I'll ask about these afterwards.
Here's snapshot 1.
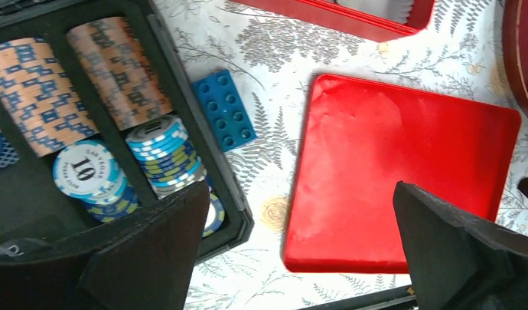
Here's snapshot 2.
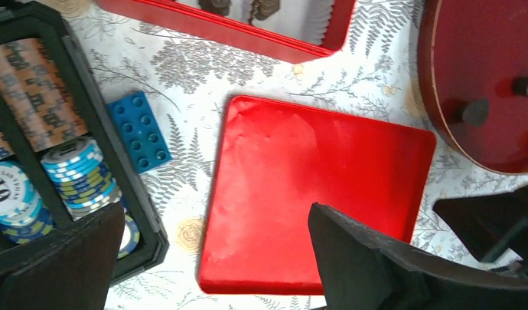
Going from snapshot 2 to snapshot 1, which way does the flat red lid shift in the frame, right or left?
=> right
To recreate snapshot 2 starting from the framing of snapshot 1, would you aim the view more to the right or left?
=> right
